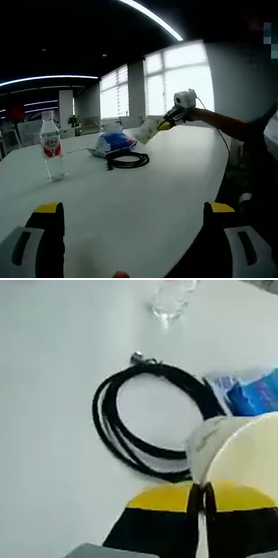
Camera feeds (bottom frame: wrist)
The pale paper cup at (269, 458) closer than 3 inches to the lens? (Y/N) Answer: N.
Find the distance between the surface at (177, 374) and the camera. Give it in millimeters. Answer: 313 millimeters, roughly.
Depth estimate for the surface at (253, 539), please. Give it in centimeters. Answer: Its depth is about 7.4 centimeters.
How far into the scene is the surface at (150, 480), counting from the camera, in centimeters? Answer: Close to 23.5 centimeters.
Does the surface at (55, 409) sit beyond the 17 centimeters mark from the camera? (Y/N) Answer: Y.
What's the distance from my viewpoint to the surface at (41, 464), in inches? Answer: It's 8.5 inches away.
